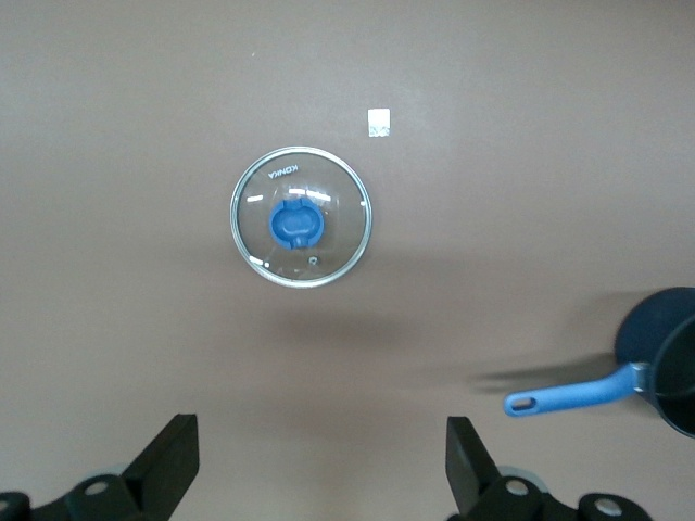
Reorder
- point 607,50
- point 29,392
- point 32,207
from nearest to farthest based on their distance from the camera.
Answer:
point 607,50, point 32,207, point 29,392

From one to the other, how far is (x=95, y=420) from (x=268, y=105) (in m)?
0.486

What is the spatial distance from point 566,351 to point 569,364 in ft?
0.064

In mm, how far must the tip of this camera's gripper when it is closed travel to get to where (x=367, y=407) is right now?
427

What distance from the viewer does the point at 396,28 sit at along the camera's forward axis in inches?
18.58

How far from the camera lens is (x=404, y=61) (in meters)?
0.479

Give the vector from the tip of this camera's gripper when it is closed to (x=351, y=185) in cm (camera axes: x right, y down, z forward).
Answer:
(1.1, -15.9, 34.4)

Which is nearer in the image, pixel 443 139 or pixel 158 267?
pixel 443 139

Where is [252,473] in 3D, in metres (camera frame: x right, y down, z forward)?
(-0.140, 0.296, 0.593)

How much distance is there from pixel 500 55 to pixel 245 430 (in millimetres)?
573

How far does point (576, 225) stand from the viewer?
51.6 cm

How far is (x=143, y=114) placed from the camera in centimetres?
49.3

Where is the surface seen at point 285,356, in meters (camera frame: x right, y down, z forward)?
(-0.087, 0.121, 0.556)

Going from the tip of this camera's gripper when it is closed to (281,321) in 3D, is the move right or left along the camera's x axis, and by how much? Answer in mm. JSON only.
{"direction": "left", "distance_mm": 79}

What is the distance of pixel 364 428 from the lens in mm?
576

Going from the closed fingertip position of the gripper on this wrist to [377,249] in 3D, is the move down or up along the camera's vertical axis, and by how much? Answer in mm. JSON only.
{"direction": "up", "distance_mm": 82}

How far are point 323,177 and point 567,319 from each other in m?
0.361

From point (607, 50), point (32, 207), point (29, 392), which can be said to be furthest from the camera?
point (29, 392)

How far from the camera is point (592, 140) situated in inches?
19.50

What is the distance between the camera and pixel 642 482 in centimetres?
58.9

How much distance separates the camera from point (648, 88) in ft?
1.583

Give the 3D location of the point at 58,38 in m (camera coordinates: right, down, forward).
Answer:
(-0.334, -0.259, 0.477)

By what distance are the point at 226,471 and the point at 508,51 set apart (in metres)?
0.654

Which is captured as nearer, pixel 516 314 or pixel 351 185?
pixel 351 185

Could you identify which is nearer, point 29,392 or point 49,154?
point 49,154

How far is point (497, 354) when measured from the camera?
552 millimetres

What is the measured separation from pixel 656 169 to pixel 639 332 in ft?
0.650
